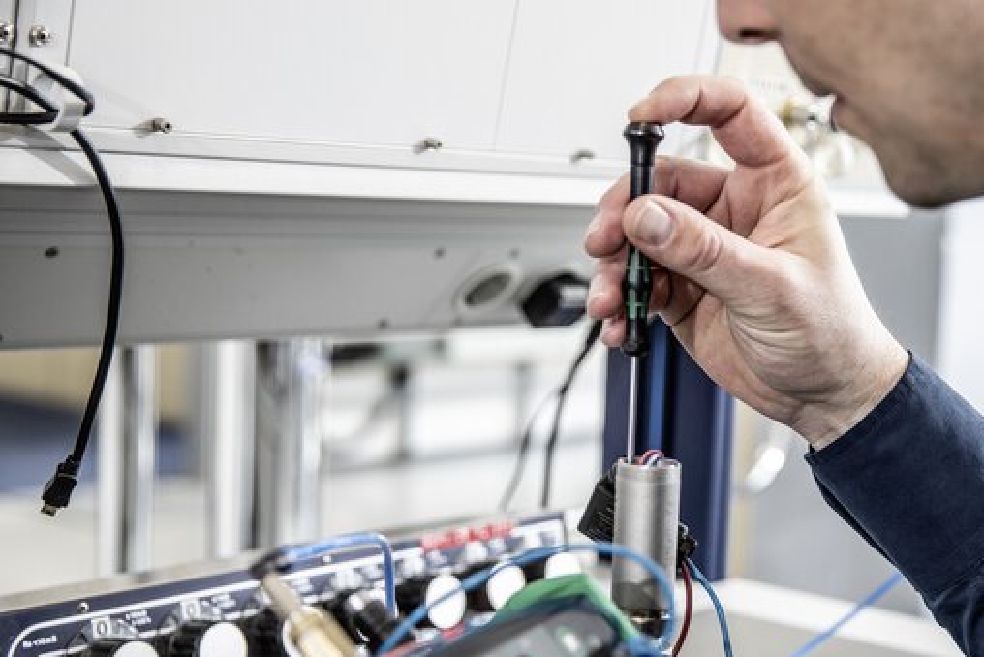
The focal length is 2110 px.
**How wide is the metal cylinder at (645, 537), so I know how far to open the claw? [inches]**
~1.3 inches.

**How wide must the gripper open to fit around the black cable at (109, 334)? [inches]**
~0.2 inches.

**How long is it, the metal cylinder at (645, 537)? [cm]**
~9.0 centimetres.

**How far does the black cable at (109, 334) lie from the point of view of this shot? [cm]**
~127.0 centimetres.

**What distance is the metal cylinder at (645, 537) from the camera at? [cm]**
~114.2 centimetres.

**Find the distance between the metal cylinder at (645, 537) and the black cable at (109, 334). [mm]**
~368 millimetres.

